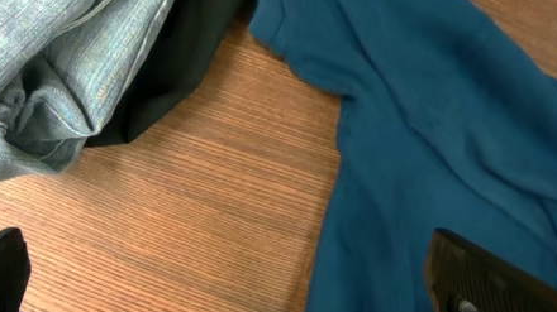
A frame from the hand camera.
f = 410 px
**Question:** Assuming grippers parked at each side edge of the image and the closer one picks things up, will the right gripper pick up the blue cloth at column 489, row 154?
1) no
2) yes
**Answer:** 2

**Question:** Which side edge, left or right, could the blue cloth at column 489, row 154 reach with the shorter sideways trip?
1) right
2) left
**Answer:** 1

